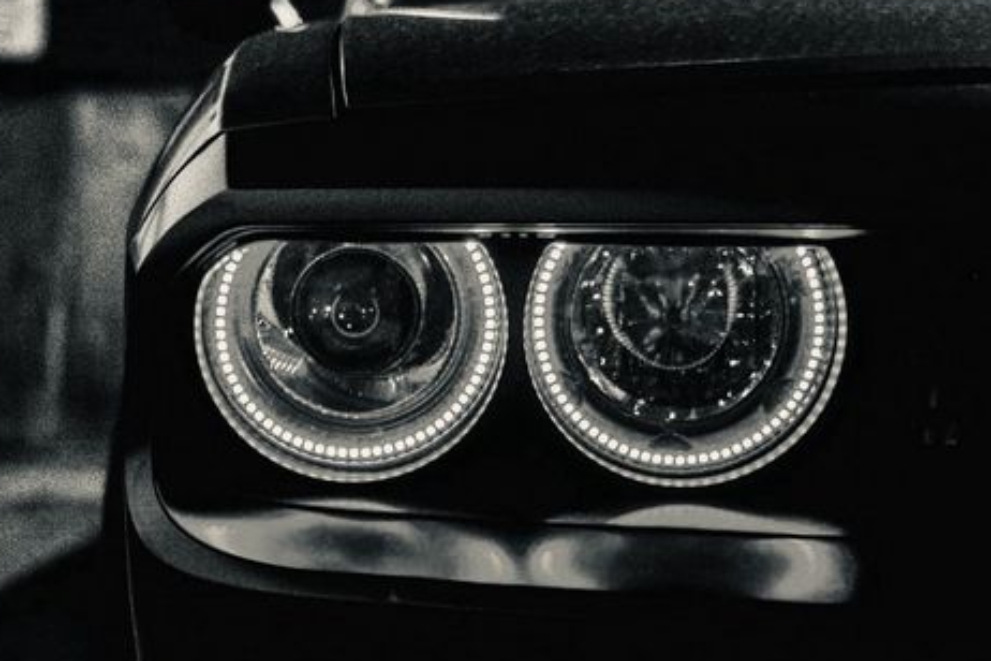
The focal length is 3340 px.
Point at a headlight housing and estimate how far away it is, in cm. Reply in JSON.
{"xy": [352, 350], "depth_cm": 198.9}
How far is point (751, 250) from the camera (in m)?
1.928
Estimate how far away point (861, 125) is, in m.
1.919
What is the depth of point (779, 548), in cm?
188.8
